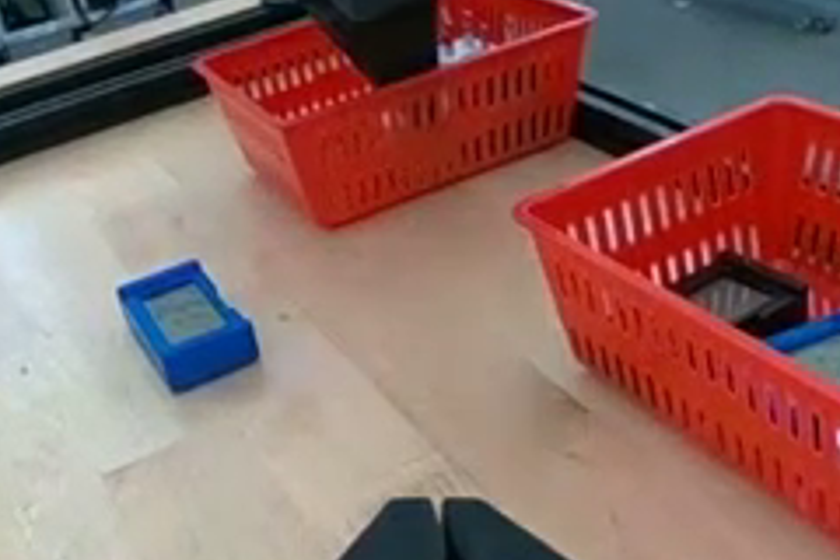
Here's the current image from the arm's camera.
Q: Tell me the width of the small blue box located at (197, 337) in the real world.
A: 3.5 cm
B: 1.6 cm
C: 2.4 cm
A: A
